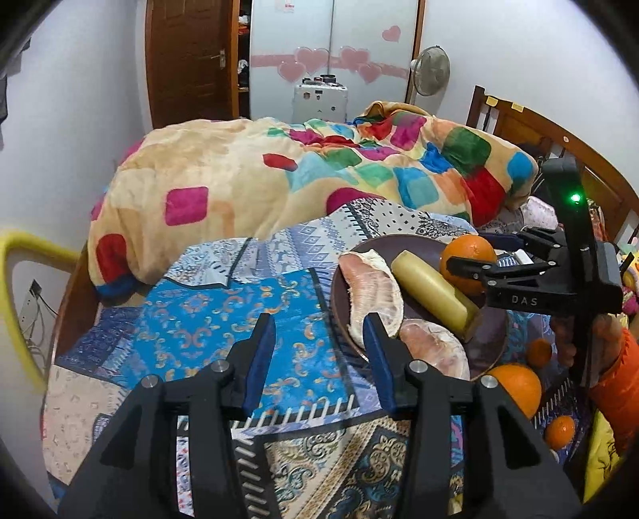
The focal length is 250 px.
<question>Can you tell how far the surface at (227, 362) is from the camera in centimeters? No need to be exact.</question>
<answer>8</answer>
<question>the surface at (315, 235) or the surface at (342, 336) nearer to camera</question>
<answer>surface at (342, 336)</answer>
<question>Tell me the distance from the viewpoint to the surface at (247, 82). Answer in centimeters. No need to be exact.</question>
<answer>145</answer>
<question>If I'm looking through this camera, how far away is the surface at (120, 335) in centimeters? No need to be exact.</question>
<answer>33</answer>
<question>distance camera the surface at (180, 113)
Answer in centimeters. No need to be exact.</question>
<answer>181</answer>
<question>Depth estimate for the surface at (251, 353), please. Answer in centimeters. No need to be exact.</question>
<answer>8</answer>
